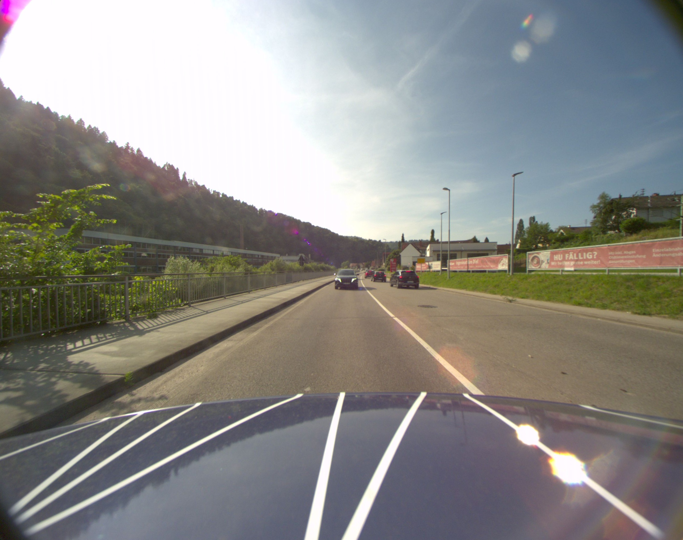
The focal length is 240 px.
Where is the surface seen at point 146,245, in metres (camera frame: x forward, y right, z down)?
(74.40, -61.01, -8.34)

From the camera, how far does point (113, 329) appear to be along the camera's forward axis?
5.71 m

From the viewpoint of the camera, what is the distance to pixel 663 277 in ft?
23.8

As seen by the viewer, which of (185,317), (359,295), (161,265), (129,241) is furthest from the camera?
(161,265)

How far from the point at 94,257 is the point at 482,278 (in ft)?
57.9

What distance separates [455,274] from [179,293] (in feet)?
57.6

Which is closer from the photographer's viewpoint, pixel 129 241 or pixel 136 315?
pixel 136 315

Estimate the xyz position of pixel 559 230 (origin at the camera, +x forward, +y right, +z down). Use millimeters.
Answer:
(66279, 59712, -11503)

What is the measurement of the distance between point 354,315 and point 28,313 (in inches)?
305

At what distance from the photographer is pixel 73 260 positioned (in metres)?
6.35

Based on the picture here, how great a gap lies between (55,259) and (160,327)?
2426mm

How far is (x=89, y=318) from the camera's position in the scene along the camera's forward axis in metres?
5.52

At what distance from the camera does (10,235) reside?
4755 mm

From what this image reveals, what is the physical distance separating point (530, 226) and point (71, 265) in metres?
96.4

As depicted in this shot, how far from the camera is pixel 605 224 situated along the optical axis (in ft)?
168

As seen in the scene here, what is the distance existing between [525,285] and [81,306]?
51.7ft

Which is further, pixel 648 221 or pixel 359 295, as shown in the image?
pixel 648 221

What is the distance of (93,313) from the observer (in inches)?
223

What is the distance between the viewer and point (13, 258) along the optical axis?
186 inches

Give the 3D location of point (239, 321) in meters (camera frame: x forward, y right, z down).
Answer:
(6.99, -3.00, 1.42)

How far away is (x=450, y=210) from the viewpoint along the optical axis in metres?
20.4

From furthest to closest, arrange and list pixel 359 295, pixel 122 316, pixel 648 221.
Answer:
pixel 648 221 > pixel 359 295 > pixel 122 316

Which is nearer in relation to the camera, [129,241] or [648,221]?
[648,221]
